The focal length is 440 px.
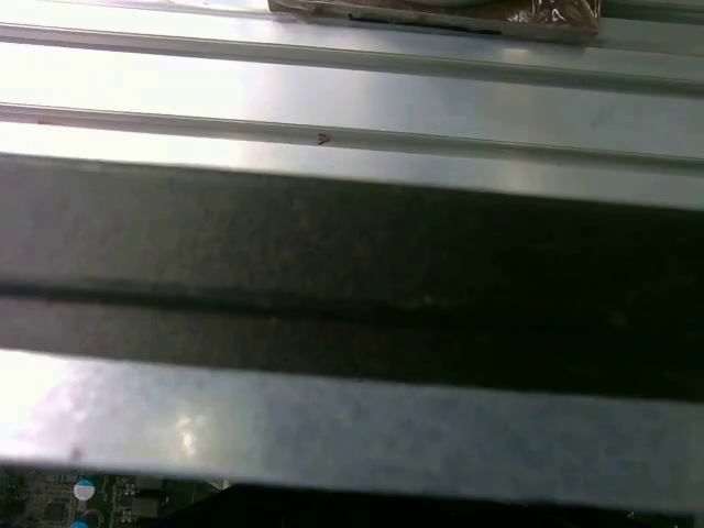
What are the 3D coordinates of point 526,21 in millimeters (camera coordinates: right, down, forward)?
(84, -117, 204)

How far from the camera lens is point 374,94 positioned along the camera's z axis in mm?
209

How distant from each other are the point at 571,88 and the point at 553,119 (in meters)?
0.019

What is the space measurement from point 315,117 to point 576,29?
13.1cm

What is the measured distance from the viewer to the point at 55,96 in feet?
0.670

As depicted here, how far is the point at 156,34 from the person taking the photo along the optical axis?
0.209 meters

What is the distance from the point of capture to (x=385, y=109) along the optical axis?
8.22 inches

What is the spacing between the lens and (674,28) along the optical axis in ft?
0.710

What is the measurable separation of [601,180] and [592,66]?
0.057 m

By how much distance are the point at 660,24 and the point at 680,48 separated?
16mm

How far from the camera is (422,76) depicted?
21.1 centimetres

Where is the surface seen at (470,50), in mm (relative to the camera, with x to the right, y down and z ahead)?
(59, -107, 212)

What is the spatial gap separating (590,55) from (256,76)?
164mm

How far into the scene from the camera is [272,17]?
0.212 m

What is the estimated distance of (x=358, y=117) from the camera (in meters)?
0.208

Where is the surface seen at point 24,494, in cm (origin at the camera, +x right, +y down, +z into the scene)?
(-12.4, 8.7, 16.6)

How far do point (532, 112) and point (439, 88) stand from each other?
0.047 meters

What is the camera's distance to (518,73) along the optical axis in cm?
21.2
